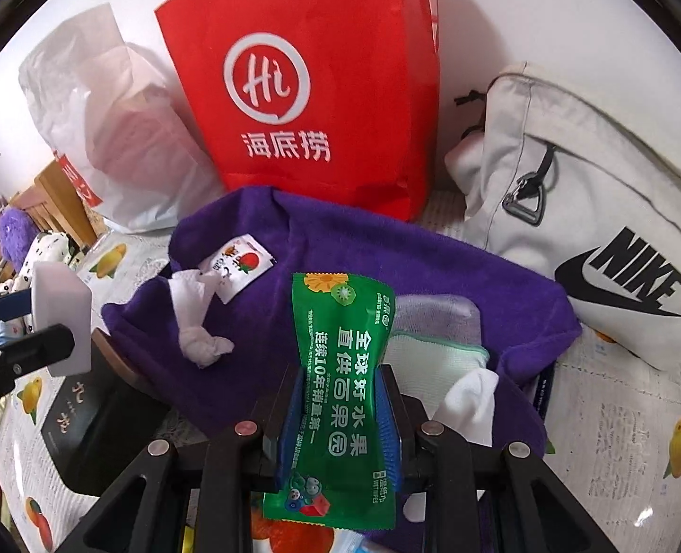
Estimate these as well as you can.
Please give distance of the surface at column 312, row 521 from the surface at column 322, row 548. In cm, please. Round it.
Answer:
It comes to 8 cm.
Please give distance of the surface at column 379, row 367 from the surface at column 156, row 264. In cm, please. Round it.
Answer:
It comes to 31 cm.
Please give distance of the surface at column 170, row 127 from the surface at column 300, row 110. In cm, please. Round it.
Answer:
It comes to 19 cm.
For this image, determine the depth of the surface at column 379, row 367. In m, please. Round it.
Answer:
0.11 m from the camera.
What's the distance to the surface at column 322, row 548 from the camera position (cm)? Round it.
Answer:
Maybe 12 cm.
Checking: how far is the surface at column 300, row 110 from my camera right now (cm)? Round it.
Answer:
It's roughly 20 cm from the lens.
